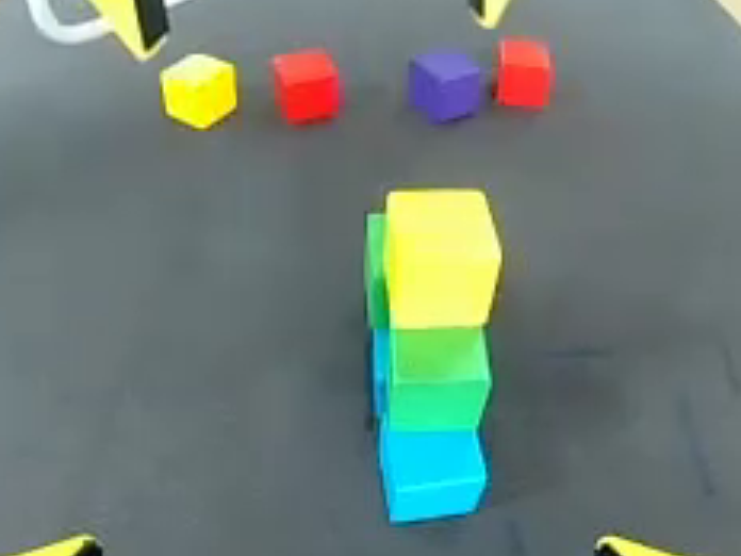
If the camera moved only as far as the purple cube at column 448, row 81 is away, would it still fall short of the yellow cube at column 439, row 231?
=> No
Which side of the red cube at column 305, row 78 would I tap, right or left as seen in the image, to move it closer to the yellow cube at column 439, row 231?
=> Left
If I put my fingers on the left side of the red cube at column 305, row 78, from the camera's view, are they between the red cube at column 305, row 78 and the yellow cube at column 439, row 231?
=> No
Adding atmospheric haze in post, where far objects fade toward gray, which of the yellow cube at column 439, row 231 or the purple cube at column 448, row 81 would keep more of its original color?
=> The yellow cube
